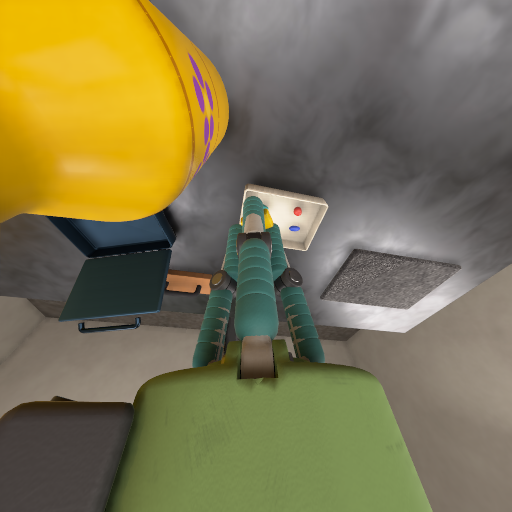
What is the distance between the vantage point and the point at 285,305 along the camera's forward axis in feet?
0.338

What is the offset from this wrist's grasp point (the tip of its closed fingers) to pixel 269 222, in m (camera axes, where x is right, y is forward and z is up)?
(0.011, -0.001, 0.006)

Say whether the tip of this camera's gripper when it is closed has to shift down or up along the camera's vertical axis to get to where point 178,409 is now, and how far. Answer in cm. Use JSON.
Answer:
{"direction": "down", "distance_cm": 4.9}

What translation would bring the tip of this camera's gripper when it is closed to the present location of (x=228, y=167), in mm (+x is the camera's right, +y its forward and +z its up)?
(-42, 149, 120)

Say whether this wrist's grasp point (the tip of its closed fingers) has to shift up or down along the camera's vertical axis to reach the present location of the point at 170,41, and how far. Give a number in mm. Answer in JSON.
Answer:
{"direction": "up", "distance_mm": 76}

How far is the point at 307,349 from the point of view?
86 mm

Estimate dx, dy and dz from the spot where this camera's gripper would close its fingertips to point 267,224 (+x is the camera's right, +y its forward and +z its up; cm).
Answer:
(1.0, 0.1, 0.5)

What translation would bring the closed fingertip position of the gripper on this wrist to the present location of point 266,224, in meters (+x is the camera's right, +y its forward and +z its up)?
(0.009, 0.001, 0.005)

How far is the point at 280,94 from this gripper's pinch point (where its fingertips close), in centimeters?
21.0

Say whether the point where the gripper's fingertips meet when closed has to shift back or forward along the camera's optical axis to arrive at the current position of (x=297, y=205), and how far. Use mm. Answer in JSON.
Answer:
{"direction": "forward", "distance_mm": 189}

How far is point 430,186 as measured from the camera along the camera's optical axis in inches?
12.01

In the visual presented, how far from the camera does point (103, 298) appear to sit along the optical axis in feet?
1.002

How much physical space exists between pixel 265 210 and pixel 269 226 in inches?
0.48

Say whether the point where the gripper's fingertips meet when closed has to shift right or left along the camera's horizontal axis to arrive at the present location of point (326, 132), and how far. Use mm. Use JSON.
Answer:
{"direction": "right", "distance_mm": 101}

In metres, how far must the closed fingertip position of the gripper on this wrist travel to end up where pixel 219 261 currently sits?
0.292

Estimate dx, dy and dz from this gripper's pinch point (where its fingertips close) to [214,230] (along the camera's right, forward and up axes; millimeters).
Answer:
(-81, 224, 32)

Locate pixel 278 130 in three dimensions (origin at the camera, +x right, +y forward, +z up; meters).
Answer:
(0.031, 0.251, 0.175)

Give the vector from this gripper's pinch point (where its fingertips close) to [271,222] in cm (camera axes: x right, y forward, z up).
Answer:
(1.3, 0.0, 0.6)
